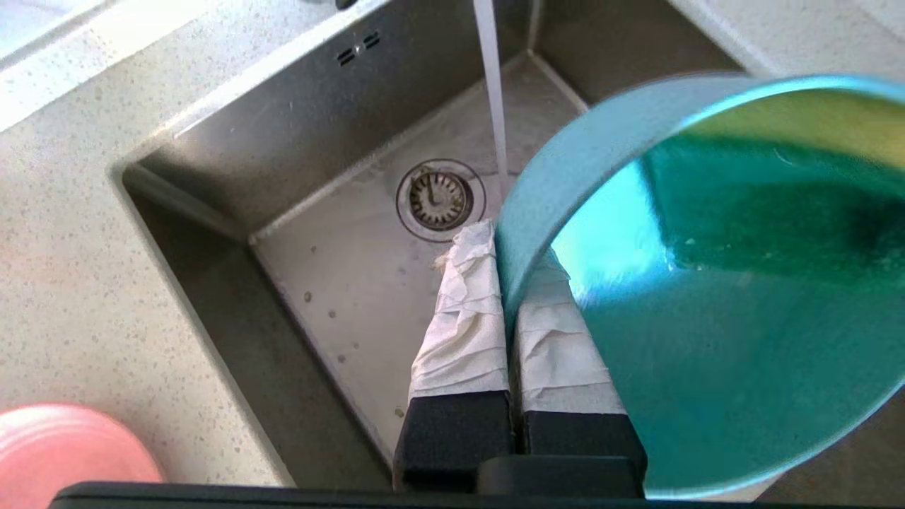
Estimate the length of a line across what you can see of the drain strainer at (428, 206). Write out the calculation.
Physical size ≈ 11.4 cm
Edges: (403, 224), (474, 173)
Apparent size = sqrt((474 - 403)^2 + (224 - 173)^2) = 87 px
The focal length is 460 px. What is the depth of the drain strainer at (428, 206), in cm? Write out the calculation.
Distance from the camera = focal length * physical size / apparent size = 460 * 11.4 / 87 = 60.3 cm
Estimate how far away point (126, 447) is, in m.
0.307
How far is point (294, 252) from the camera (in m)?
0.582
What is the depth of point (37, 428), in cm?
31.9
